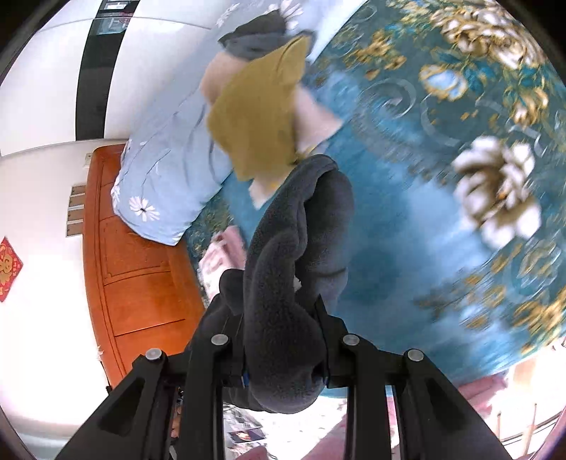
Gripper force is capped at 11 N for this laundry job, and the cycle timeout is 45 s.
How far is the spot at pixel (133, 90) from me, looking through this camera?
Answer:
38.2 inches
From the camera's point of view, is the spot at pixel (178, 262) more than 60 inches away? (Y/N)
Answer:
N
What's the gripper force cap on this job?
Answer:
The gripper force is capped at 11 N.
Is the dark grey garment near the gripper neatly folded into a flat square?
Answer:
No, it's bunched up in a loose heap.
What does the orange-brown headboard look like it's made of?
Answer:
It looks like it's made of wood.
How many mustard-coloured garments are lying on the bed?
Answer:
There is one mustard-coloured garment.
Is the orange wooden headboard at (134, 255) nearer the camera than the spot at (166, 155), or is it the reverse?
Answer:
The spot at (166, 155)
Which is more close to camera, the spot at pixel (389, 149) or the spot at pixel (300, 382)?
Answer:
The spot at pixel (300, 382)
